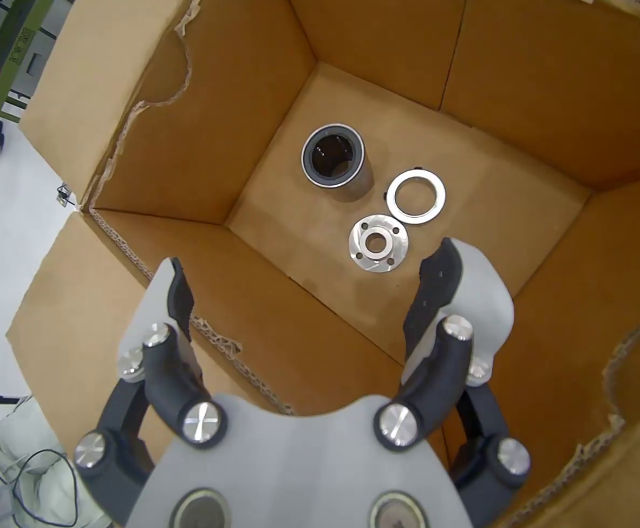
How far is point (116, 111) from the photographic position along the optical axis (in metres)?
0.156

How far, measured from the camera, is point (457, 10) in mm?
126

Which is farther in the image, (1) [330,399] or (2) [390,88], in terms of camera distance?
(2) [390,88]

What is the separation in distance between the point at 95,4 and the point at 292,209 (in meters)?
0.233

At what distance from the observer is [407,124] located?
0.244 m

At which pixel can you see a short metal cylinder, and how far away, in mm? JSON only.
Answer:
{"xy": [332, 160], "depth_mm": 230}

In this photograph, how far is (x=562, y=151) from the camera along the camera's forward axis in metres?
0.184

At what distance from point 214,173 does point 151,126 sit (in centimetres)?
7.9

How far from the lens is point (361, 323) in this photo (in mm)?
268

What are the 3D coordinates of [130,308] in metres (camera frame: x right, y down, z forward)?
(-0.114, 0.027, 0.148)

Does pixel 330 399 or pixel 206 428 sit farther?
pixel 330 399

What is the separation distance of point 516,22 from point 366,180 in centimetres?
13.8

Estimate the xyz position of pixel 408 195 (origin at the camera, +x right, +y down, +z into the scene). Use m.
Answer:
(0.084, -0.066, 0.248)

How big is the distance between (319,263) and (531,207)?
20.2cm

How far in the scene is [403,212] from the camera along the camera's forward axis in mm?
243

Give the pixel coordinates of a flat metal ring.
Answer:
[415,196]

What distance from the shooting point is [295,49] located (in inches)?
9.07

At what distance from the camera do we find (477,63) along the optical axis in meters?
0.155

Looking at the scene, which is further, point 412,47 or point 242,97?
point 242,97
